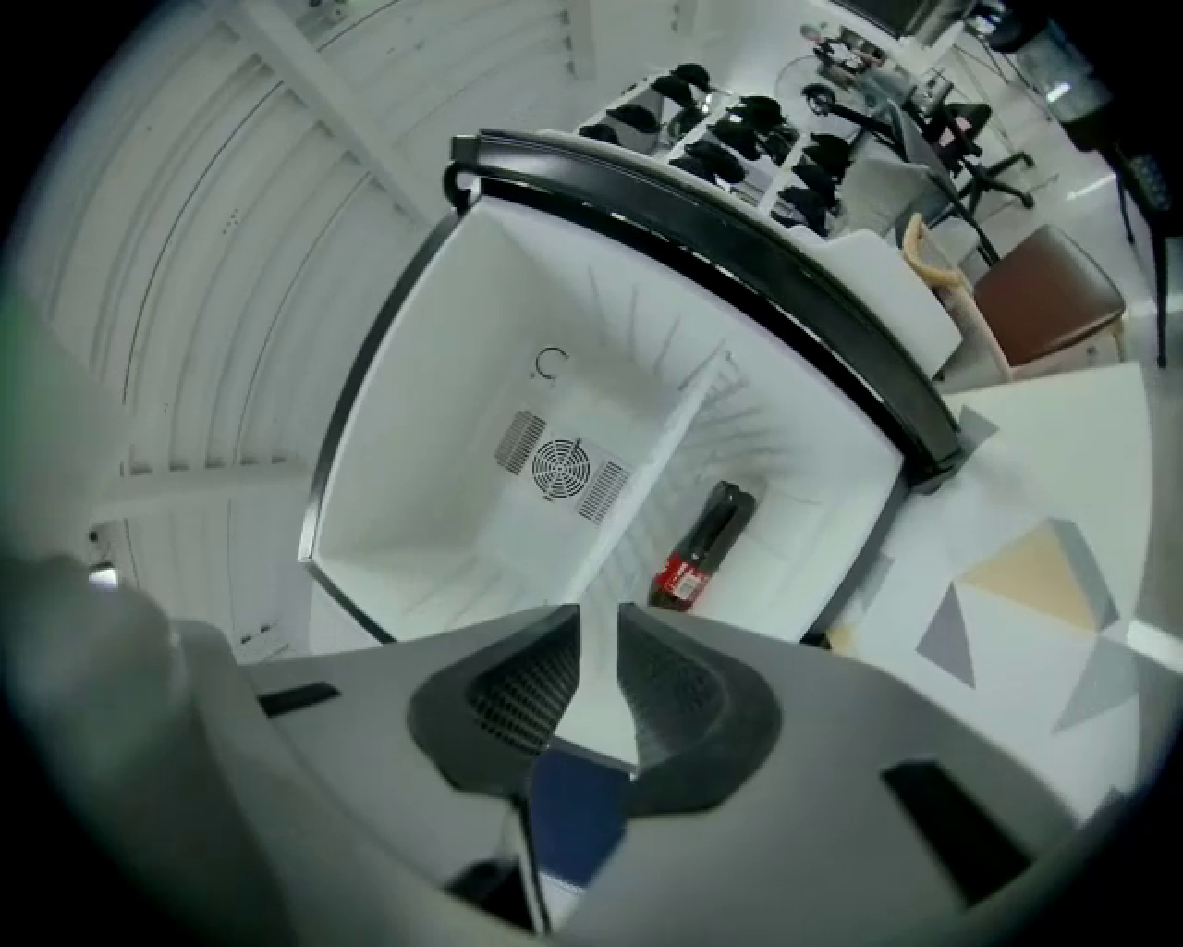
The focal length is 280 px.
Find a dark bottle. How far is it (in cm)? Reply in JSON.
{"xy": [729, 511], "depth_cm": 33.1}
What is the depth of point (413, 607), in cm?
23.1
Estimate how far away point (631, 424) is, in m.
0.369
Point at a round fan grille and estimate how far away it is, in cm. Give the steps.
Position in the image: (561, 461)
Endpoints: (561, 439), (561, 496)
Size in the image = 496 − 439 = 57 px
True size ≈ 7.9 cm
Depth = focal length × true size / size in the image = 280 × 7.9 / 57 = 38.8 cm
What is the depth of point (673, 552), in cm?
35.7
